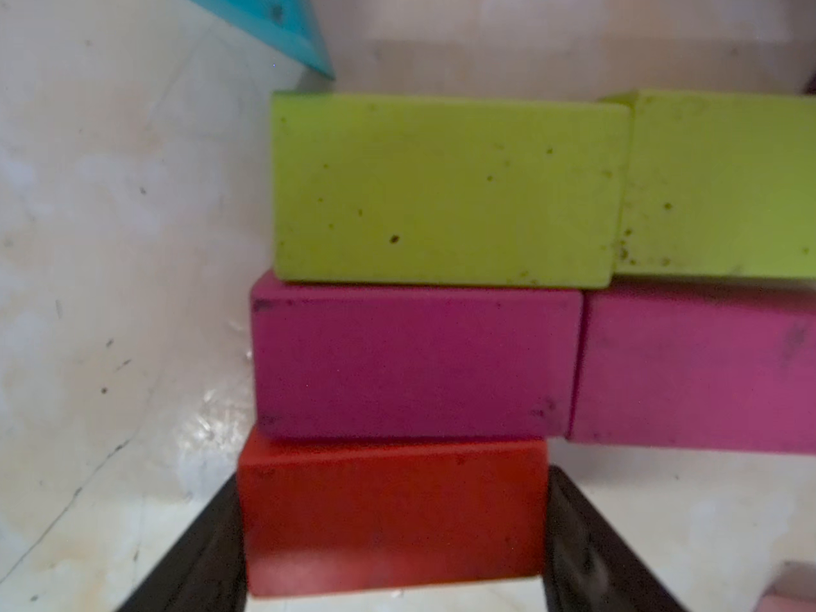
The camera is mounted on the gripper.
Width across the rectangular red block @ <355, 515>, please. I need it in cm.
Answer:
2.9
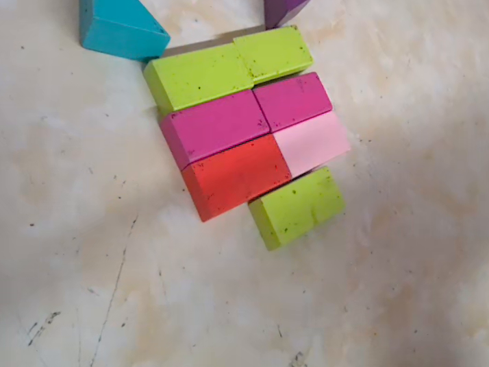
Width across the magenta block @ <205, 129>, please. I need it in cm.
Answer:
2.7
